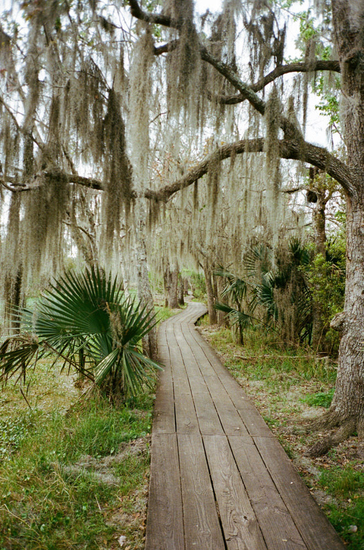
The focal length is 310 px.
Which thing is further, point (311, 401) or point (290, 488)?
point (311, 401)

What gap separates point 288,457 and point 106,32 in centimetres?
423

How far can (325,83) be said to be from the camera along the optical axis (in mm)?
3527

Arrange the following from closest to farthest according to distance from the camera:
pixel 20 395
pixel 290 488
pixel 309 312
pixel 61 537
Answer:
pixel 61 537 → pixel 290 488 → pixel 20 395 → pixel 309 312

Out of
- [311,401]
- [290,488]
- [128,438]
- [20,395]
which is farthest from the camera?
[20,395]

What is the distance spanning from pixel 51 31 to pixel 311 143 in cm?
263

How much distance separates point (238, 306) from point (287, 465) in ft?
13.0

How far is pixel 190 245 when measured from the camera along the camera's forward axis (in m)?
8.39

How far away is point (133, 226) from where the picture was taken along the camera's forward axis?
4133 millimetres

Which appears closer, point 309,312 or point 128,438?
point 128,438

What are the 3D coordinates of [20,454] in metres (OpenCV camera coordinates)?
(-1.39, 1.54, 2.71)

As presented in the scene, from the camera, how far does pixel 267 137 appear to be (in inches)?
114

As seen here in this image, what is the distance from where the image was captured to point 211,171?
3.55 metres

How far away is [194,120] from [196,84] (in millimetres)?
291

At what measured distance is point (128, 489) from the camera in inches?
85.0

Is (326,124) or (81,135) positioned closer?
(81,135)

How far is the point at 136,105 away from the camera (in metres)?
2.83

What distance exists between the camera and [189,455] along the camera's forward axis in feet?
8.11

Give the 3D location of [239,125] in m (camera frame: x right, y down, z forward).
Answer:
(0.85, -2.21, 4.65)

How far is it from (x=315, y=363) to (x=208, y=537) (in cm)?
360

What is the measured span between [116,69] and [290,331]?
4.76 metres

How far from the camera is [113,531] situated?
5.99 ft

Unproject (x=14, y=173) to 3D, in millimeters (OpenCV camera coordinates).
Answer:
(-1929, -1163, 3598)
